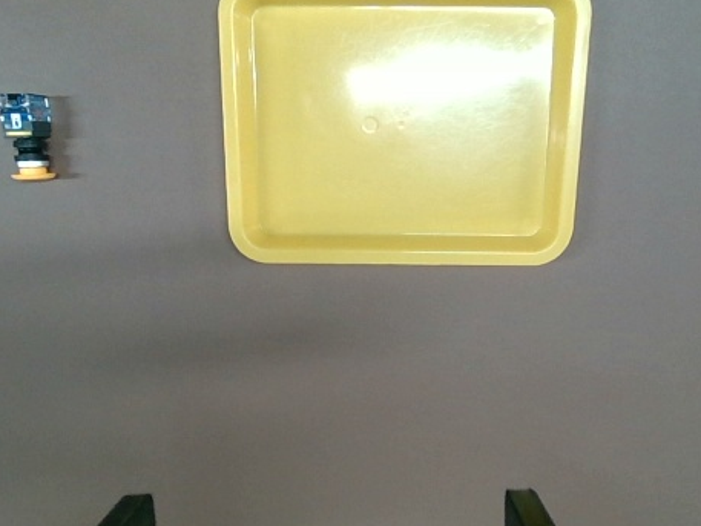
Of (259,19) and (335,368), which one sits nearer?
(259,19)

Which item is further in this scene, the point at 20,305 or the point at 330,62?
the point at 20,305

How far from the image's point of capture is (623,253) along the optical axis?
1.932 feet

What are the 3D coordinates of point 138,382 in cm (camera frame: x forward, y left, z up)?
(65.0, 23.1, -13.1)

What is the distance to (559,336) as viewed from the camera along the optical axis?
0.611m

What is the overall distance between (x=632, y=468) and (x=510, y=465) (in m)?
0.136

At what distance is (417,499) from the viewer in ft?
2.164

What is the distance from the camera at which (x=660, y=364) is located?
24.03 inches

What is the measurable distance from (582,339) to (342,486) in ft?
1.015

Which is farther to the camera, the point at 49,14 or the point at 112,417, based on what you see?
the point at 112,417

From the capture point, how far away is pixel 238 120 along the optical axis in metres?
0.563

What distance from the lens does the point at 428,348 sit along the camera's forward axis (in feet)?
2.041

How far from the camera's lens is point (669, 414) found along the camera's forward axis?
0.621 meters

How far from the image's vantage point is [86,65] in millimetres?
585

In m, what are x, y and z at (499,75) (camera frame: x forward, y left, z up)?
(0.561, -0.141, 0.176)

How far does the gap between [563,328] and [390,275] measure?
190mm

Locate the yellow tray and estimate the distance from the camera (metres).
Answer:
[407, 117], 0.575 metres

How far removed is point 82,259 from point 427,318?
36.4 cm
